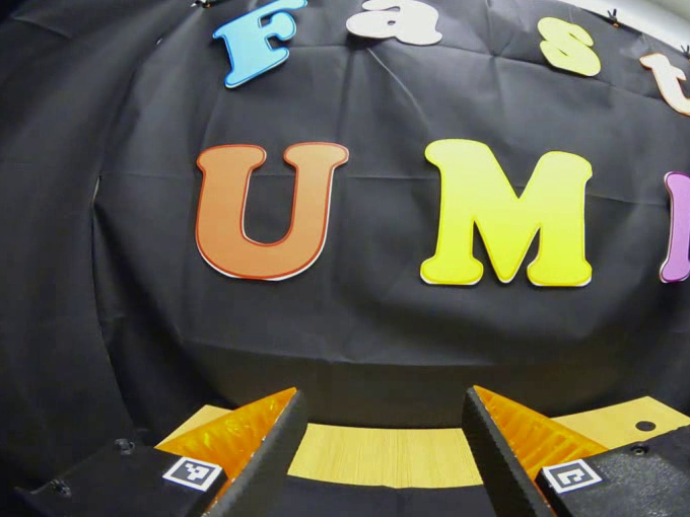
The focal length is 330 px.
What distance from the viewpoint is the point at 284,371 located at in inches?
22.54

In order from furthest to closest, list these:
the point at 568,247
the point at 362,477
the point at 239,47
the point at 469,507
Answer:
1. the point at 239,47
2. the point at 568,247
3. the point at 362,477
4. the point at 469,507

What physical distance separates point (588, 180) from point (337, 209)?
501mm

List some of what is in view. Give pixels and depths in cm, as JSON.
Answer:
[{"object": "black booth wall", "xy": [376, 330], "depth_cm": 54.9}, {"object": "table", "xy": [376, 452], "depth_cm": 47.9}]

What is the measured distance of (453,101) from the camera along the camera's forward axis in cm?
53.3

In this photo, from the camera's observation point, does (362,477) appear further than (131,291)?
No

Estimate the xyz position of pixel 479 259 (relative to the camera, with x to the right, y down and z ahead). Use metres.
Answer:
(0.232, 0.000, 0.528)

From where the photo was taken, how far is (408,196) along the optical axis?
541 millimetres

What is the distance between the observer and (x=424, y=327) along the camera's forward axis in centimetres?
53.7

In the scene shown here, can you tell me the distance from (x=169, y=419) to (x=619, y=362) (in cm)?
105.9

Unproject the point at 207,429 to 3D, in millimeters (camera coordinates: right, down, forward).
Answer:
(-53, 69, 96)

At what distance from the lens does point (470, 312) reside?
0.53 m

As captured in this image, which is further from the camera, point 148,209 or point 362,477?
point 148,209

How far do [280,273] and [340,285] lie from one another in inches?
4.33

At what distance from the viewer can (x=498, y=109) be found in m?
0.52

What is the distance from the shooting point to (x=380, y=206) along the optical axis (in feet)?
1.80

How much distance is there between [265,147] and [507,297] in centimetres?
55.7

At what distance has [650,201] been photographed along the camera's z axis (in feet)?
1.55
